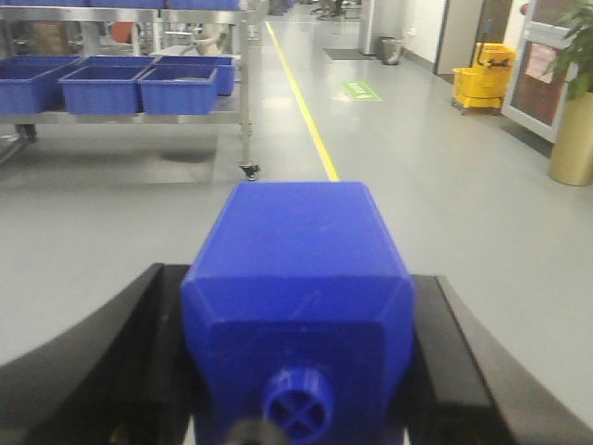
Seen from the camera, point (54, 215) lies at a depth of 2.199 meters.
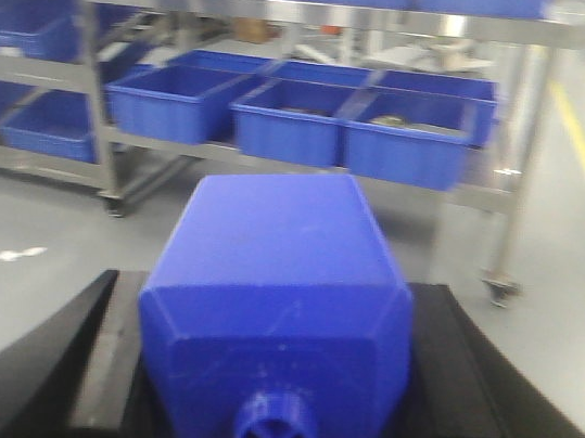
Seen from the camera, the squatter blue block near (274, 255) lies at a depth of 0.096 meters.
